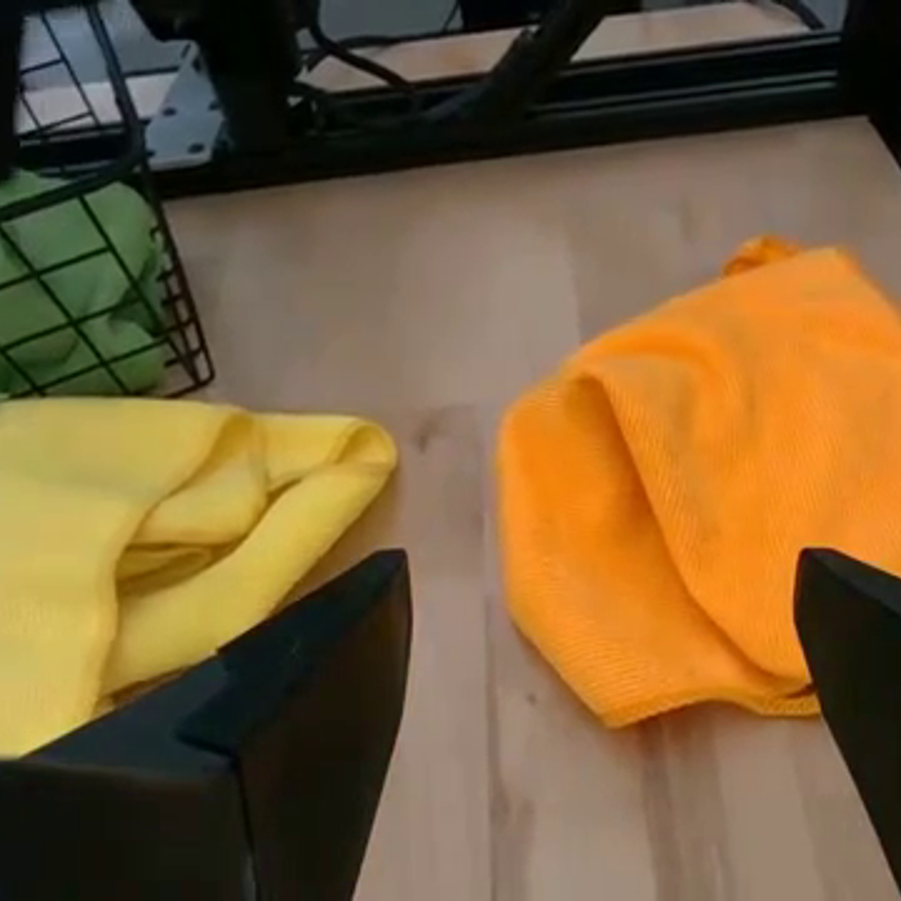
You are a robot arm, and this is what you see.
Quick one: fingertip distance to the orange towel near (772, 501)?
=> About 19.3 centimetres
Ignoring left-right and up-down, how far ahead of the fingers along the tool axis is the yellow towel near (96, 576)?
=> About 14.7 centimetres
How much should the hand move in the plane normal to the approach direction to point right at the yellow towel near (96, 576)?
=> 15.7 centimetres left, 7.6 centimetres down
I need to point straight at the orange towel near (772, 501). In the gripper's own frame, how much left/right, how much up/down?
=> 7.6 centimetres right, 5.6 centimetres down
